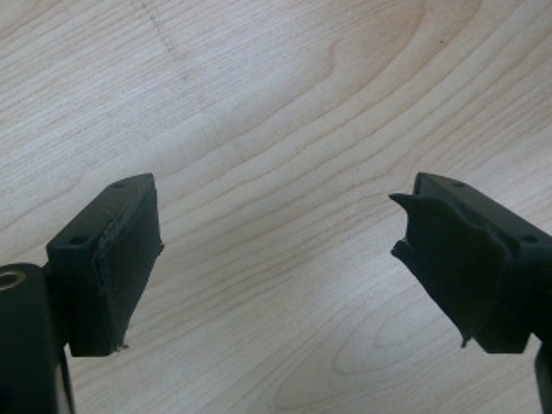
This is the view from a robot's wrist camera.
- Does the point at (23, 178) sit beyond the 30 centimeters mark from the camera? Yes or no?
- No
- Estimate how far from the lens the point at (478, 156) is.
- 17.9 centimeters
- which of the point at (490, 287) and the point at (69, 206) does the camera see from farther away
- The point at (69, 206)
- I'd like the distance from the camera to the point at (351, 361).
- 16.6 centimeters
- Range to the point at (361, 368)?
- 16.6 centimeters
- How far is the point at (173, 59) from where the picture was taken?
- 17.4 centimeters
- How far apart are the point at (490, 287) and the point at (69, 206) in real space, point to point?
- 16.3 centimeters
